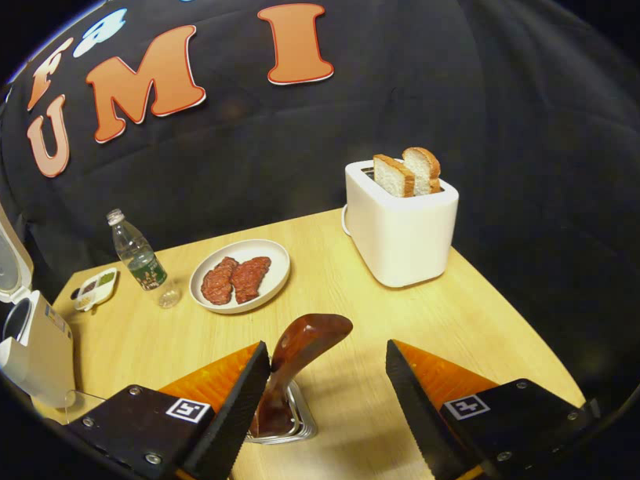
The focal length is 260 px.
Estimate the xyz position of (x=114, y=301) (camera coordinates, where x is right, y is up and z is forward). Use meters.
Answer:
(-0.490, -0.168, 0.433)

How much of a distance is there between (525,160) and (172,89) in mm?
931

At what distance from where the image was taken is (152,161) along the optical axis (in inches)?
20.90

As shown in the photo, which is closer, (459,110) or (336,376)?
(336,376)

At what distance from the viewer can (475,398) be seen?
6.2 centimetres

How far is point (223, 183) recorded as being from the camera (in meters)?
0.612

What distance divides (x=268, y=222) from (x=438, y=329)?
547 millimetres

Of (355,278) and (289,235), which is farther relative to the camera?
(289,235)

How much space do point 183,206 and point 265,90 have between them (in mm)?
412

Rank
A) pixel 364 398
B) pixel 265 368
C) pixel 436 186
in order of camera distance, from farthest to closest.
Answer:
pixel 436 186 > pixel 364 398 > pixel 265 368

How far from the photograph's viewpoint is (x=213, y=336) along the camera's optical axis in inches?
13.26

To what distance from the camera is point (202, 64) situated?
41.3 cm

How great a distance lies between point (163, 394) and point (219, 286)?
368mm

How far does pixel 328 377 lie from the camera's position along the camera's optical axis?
0.847 ft

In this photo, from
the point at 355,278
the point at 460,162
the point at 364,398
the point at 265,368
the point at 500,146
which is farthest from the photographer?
the point at 460,162

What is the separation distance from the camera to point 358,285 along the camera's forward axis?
39.4 cm

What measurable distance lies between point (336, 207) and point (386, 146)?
24.4 cm

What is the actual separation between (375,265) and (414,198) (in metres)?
0.136

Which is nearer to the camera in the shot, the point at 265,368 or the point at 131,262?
the point at 265,368

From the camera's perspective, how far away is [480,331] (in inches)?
10.55

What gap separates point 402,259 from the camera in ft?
1.088

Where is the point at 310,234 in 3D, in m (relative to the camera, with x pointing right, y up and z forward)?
(-0.022, 0.015, 0.557)

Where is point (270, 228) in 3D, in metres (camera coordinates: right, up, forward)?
(-0.123, 0.031, 0.611)
